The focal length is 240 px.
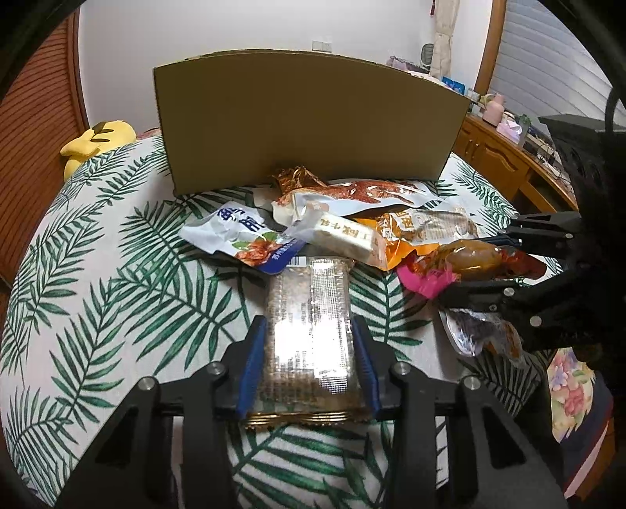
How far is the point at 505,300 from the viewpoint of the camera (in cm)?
10.1

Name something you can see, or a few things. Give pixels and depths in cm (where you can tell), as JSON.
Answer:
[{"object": "leaf-print table", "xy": [117, 274], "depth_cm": 13.4}, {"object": "clear-wrapped brown cracker pack", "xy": [307, 325]}, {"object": "cardboard box", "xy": [309, 121], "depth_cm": 17.6}]

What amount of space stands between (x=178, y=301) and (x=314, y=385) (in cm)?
9.5

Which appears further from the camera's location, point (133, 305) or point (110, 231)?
point (110, 231)

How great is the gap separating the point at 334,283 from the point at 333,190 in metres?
0.09

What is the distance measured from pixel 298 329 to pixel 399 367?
5.0 cm

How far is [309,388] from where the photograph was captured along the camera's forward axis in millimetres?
95

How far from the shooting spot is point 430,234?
0.19m

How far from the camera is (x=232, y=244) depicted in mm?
143

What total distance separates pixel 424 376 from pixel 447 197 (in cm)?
24.1

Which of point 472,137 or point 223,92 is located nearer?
point 223,92

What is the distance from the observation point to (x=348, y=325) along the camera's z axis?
4.49 inches

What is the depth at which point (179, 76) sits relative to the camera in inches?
4.44

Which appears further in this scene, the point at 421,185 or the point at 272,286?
the point at 421,185

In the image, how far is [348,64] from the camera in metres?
0.14

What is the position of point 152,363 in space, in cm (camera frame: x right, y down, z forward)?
(-8.9, 5.7, 10.4)

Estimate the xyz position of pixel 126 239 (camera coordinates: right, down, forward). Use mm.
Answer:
(-153, -17, 155)

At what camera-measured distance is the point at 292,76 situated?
14.0cm
